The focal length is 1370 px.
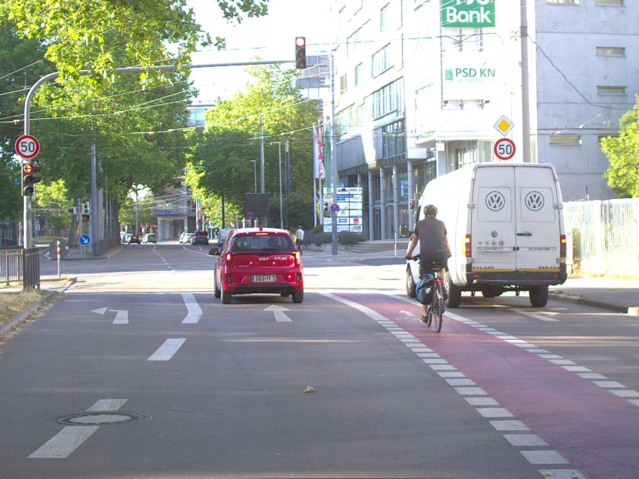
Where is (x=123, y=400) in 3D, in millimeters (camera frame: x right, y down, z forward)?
(-1704, 1394, 11908)

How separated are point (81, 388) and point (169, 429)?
8.83ft

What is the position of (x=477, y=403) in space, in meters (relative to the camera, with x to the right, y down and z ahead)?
(1.33, 1.36, 11.43)

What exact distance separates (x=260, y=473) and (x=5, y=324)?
11.8 meters

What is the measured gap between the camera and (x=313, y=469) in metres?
8.42

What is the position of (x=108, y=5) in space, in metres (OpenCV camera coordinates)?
(-3.68, -4.06, 23.92)

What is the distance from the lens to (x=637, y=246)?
112 ft

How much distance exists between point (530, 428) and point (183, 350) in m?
7.20

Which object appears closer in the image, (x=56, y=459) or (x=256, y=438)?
(x=56, y=459)

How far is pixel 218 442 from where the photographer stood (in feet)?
31.3

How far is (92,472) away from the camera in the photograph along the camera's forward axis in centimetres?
841

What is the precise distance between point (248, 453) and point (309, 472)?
82 centimetres

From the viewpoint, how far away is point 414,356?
1558 centimetres

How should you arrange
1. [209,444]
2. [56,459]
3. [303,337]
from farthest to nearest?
[303,337], [209,444], [56,459]

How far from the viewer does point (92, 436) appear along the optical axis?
9.79m

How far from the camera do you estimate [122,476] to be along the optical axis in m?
8.25

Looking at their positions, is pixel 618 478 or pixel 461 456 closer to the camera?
pixel 618 478

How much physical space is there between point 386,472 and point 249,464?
0.88m

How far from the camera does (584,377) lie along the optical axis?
13.5 metres

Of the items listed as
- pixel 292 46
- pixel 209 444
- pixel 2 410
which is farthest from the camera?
pixel 292 46

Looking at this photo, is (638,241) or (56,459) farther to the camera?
(638,241)

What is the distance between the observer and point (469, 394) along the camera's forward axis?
1211 cm

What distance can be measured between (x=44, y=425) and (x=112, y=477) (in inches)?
86.7
